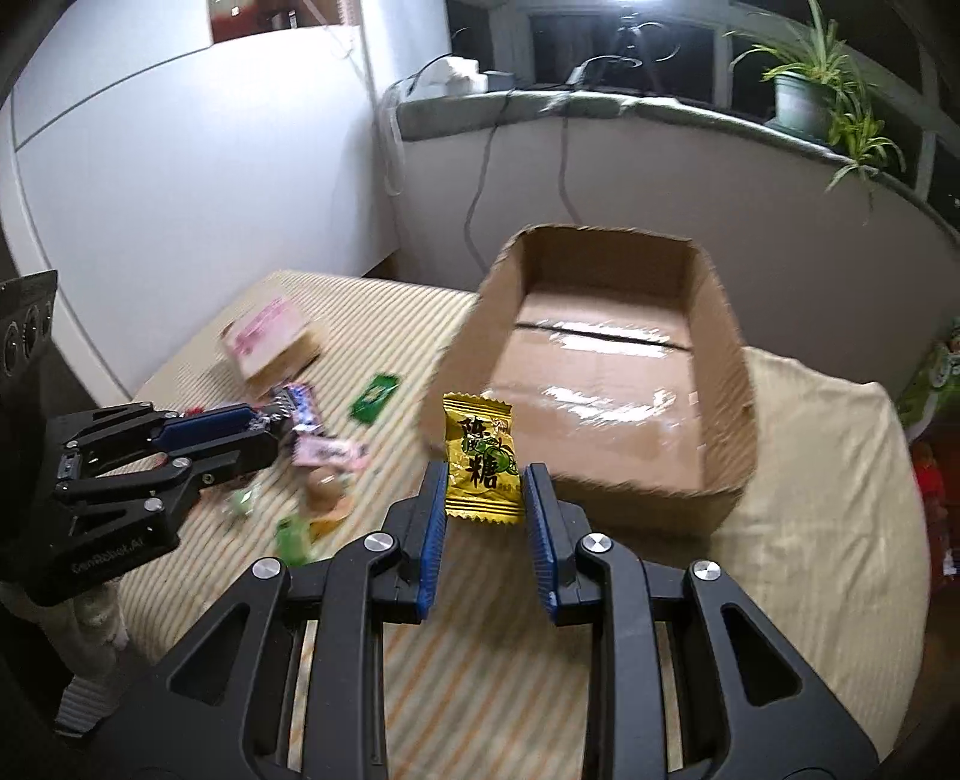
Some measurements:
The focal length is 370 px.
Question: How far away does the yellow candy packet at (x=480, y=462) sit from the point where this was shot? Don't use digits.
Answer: twelve centimetres

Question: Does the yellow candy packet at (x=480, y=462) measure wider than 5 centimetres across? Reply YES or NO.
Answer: NO

